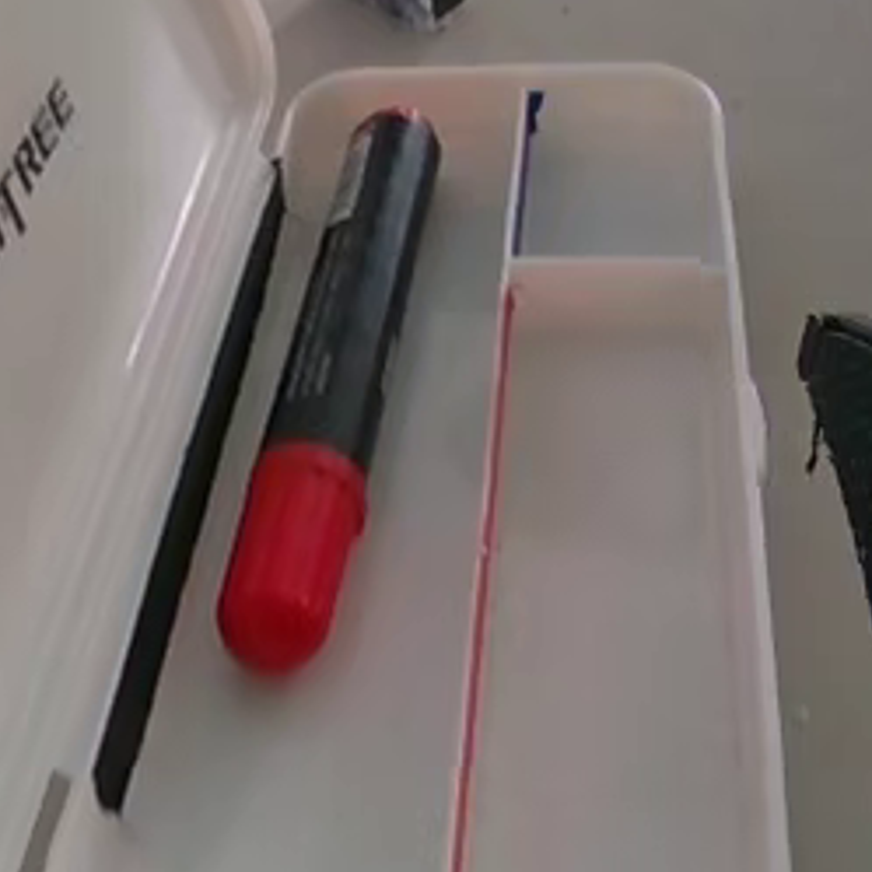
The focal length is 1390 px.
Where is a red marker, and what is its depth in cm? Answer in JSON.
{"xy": [302, 523], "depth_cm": 19.9}
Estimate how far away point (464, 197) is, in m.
0.267
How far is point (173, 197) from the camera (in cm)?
25.0
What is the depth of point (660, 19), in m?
0.308
